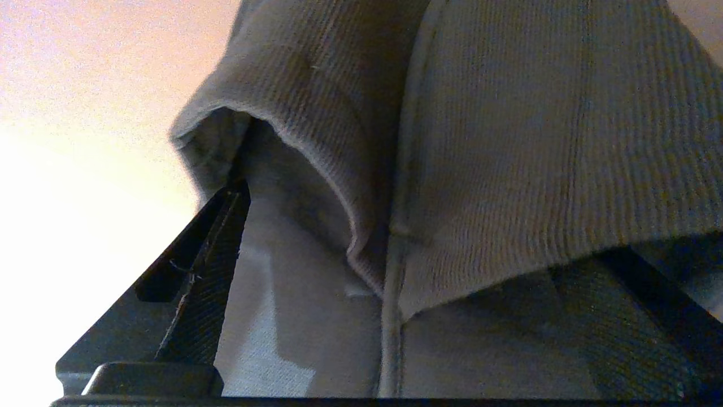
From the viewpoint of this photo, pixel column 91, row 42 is 17.4 centimeters away.
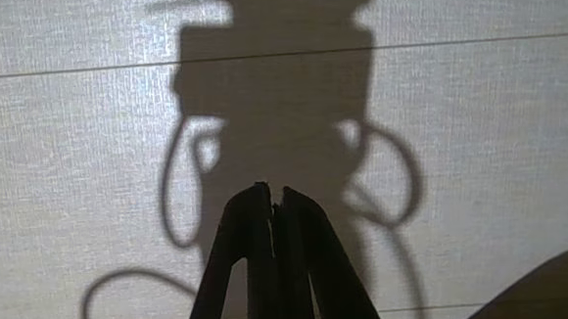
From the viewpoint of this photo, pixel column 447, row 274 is 49.0 centimeters away.
